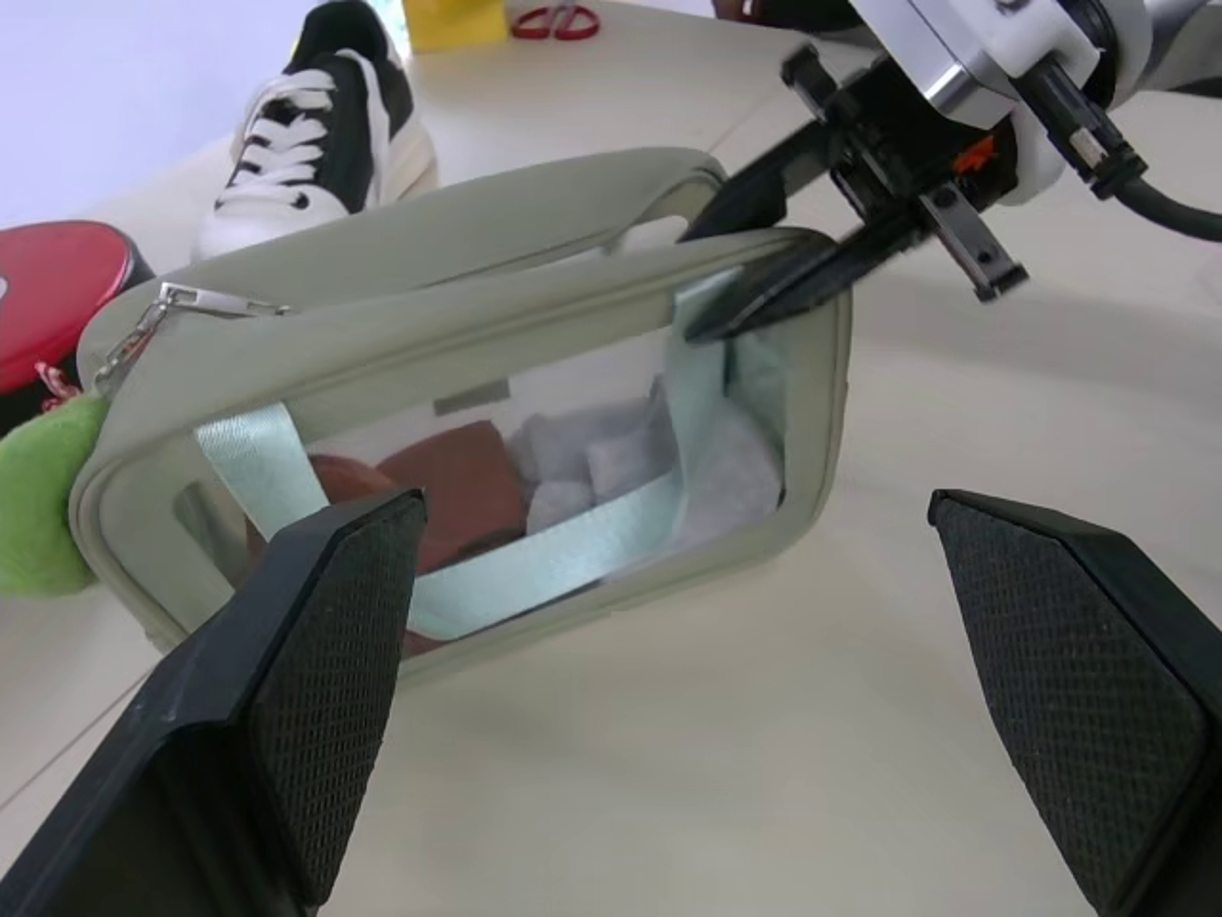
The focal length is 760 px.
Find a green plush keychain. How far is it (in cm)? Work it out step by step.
Position in the image: (42, 501)
Endpoints: (42, 597), (55, 409)
Apparent size = √((55 - 42)² + (597 - 409)²) = 188 px
Real size ≈ 5.8 cm
Depth = focal length × real size / apparent size = 760 × 5.8 / 188 = 23.4 cm
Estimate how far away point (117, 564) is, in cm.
21.5
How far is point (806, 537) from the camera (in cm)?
32.5
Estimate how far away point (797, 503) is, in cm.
30.5
